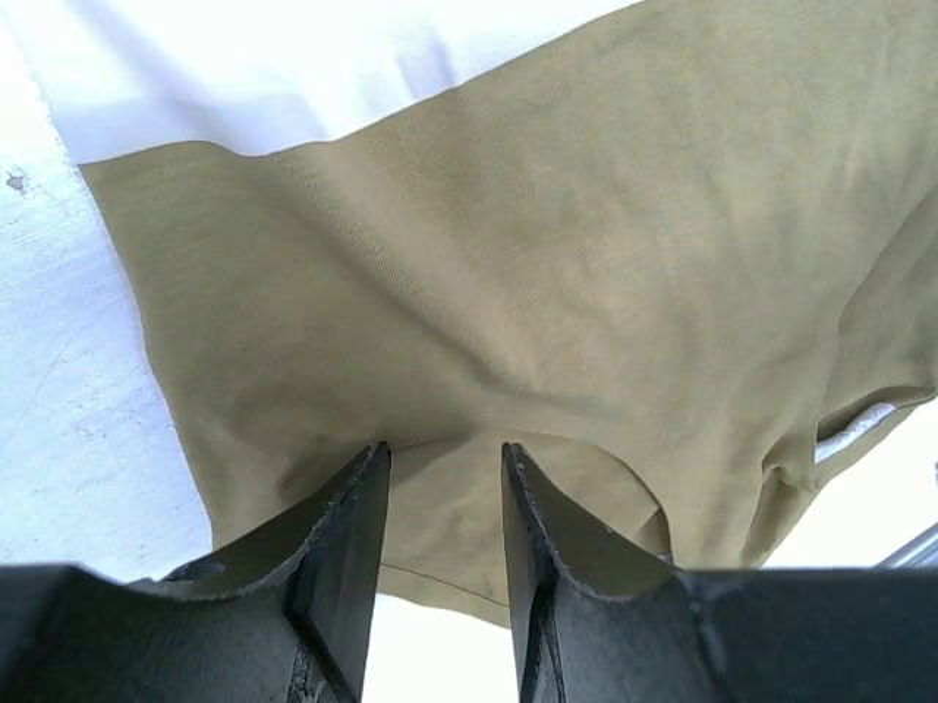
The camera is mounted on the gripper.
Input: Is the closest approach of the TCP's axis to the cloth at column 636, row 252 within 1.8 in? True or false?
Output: false
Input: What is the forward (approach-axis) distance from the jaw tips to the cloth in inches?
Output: 1.8 in
